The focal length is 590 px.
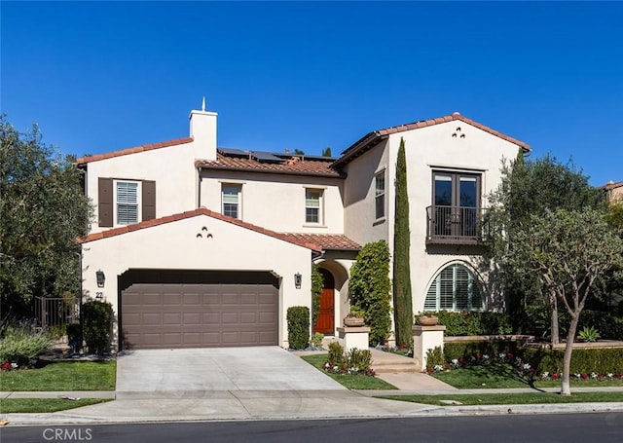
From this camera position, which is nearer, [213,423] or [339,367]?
[213,423]

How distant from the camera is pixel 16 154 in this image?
1254 centimetres

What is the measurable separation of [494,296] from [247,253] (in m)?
8.71

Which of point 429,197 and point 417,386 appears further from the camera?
point 429,197

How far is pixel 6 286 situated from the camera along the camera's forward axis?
43.8ft

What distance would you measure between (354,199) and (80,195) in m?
10.8

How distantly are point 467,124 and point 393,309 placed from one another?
270 inches

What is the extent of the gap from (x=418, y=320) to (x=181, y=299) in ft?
22.7

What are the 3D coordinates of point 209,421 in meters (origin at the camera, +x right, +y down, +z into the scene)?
(-1.67, 3.27, 9.72)

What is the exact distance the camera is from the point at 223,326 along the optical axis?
58.7ft

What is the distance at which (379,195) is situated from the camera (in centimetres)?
2034

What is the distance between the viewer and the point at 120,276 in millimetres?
16828

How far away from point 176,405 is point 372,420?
139 inches

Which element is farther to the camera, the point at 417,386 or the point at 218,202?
the point at 218,202

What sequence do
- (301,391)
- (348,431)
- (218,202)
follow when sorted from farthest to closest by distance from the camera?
1. (218,202)
2. (301,391)
3. (348,431)

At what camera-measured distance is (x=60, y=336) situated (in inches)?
765

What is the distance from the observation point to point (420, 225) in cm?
1962

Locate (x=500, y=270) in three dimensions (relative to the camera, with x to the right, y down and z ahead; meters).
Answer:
(6.47, 1.66, 20.27)

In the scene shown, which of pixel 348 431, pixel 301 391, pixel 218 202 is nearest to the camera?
pixel 348 431

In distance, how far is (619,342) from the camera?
16.3 meters

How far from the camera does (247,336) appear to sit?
18109mm

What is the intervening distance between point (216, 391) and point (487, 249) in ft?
37.5

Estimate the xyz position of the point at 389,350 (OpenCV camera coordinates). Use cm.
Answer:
(238, 394, 1805)
